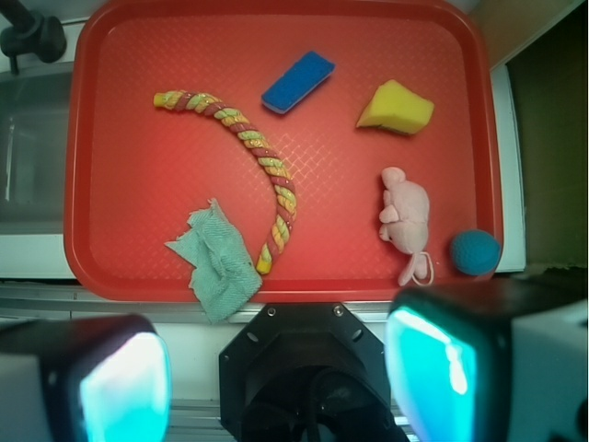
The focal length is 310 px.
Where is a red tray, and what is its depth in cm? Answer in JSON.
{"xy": [121, 267], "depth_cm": 28.0}
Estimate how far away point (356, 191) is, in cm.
28.8
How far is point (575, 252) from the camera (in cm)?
24.2
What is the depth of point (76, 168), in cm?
27.4
